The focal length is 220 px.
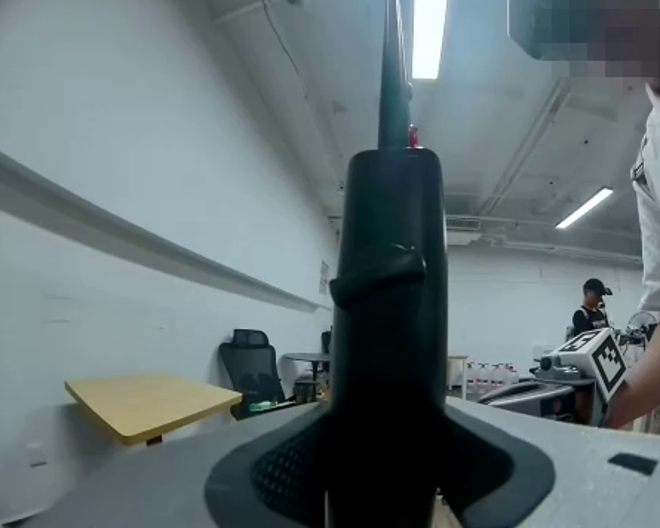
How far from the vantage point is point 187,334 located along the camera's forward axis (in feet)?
4.945

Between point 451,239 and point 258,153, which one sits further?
point 451,239

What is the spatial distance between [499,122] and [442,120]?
682 mm

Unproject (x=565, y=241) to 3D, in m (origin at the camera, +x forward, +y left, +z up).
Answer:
(3.156, -4.847, 0.669)

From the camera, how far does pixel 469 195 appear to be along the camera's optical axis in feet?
10.998

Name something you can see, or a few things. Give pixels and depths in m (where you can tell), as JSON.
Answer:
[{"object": "distant person", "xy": [592, 307]}, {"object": "office chair", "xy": [249, 358], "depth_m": 1.835}, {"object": "yellow table", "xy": [149, 399]}]

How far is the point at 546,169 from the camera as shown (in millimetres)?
2365

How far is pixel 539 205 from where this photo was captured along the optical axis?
3131mm

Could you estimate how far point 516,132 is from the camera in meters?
2.003

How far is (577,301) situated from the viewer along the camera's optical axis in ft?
9.850

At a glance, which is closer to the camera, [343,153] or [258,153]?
[258,153]

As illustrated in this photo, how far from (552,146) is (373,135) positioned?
244.8 cm

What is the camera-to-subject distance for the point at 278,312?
2.747 m

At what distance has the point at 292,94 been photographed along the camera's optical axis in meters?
2.041

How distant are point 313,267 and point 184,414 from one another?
3000 millimetres

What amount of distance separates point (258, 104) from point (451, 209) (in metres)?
3.606

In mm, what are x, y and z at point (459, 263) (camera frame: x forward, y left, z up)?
(4171, -2657, 66)
